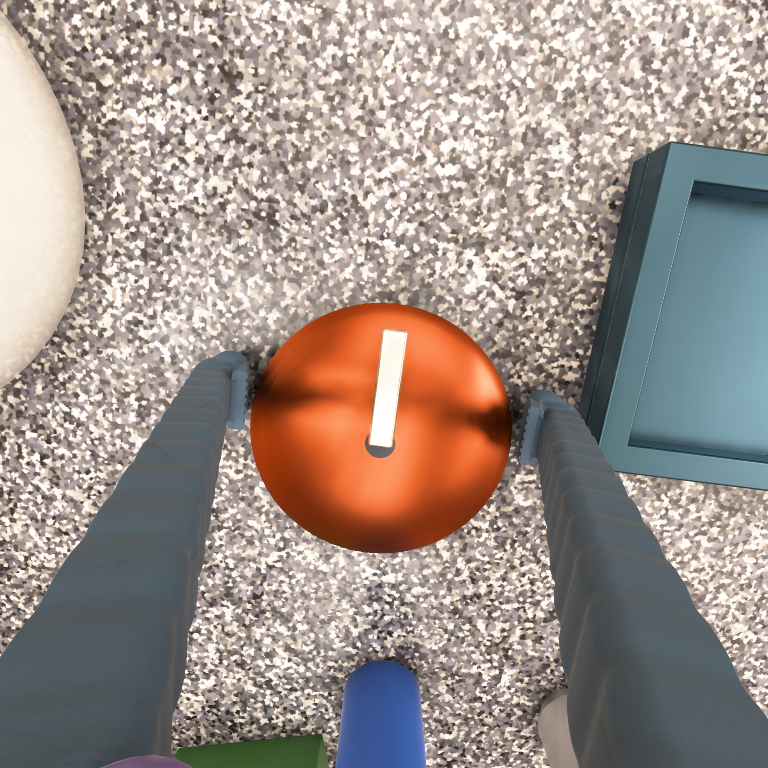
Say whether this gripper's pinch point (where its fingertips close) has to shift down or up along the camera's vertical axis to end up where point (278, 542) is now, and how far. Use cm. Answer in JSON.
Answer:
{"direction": "down", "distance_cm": 11.1}

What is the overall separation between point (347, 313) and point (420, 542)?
0.17 meters

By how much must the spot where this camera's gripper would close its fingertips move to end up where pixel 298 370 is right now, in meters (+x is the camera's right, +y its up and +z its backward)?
(-0.057, 0.022, 0.028)

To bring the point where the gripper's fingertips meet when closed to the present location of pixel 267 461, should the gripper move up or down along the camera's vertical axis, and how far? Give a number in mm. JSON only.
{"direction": "down", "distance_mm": 40}

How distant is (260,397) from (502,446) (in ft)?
0.55

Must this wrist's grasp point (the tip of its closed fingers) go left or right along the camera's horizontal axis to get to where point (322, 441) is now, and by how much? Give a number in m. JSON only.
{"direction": "left", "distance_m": 0.042}

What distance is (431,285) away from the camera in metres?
0.29

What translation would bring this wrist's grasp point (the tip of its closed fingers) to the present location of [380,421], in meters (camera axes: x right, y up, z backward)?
(-0.003, -0.010, 0.038)

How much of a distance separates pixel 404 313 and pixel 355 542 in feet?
0.54

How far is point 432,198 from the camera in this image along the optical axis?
0.925ft

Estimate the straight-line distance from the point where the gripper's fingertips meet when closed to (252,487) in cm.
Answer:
12.3

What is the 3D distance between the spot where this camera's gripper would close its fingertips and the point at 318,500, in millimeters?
82

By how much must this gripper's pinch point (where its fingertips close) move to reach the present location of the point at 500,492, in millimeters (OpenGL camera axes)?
(88, -69, -20)

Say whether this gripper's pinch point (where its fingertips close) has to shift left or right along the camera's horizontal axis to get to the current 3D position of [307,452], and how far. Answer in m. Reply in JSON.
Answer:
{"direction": "left", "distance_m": 0.052}

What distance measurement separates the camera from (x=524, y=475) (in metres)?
0.32

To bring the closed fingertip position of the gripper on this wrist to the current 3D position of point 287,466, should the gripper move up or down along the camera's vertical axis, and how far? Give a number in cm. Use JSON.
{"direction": "down", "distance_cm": 4.3}

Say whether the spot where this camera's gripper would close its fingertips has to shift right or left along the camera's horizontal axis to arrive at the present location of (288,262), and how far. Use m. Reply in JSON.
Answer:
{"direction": "left", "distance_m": 0.067}

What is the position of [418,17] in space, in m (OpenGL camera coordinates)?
(0.021, 0.226, -0.261)

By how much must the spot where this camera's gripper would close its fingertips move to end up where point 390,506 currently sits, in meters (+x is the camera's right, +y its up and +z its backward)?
(0.003, -0.070, 0.014)

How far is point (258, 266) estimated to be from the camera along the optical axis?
0.957 ft
